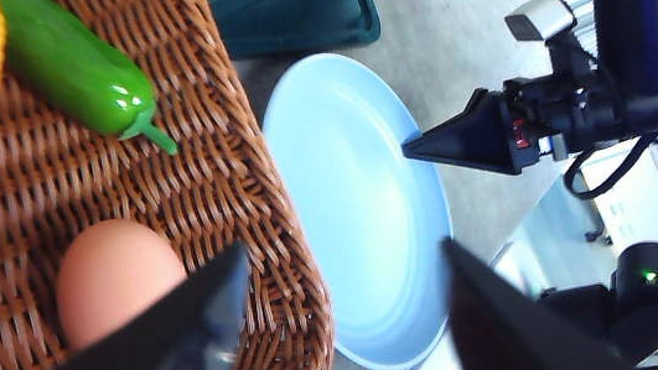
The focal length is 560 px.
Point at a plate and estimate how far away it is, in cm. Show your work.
Pixel: (359, 206)
Edges: (318, 54), (421, 361)
Apparent size = √((421 − 318)² + (361 − 54)²) = 324 px
Physical size ≈ 20.5 cm
Distance = focal length × physical size / apparent size = 560 × 20.5 / 324 = 35.4 cm
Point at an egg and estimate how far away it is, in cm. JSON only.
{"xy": [118, 280], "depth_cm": 19.6}
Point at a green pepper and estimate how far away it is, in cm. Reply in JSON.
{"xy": [63, 63], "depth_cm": 21.4}
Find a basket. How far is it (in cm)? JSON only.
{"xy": [229, 156], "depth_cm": 24.4}
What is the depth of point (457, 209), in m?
0.507
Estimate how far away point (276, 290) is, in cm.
24.6
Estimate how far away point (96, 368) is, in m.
0.076
